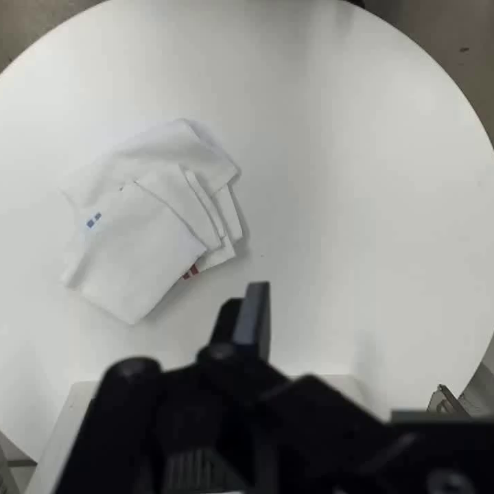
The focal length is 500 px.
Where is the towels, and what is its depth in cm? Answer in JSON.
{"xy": [138, 254], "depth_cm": 70.6}
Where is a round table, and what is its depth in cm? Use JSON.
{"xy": [385, 171], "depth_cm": 76.2}
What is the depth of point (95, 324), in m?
0.775
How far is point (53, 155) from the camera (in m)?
0.693
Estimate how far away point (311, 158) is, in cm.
74.0
